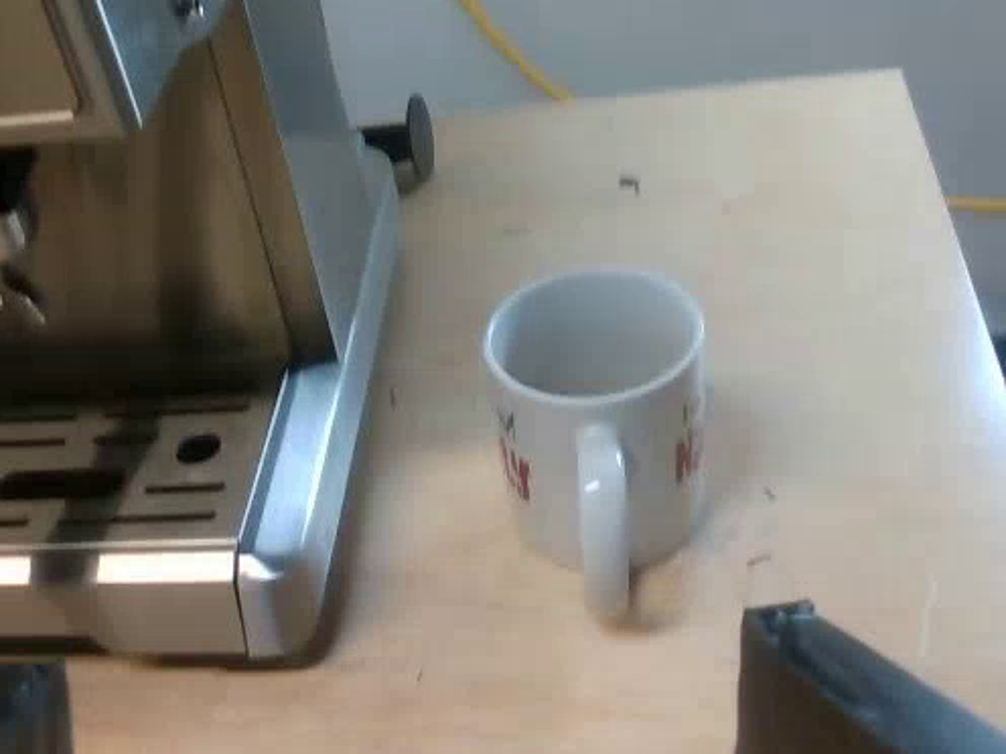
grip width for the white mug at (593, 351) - 75mm
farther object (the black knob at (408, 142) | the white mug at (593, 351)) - The black knob
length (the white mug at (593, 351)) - 136mm
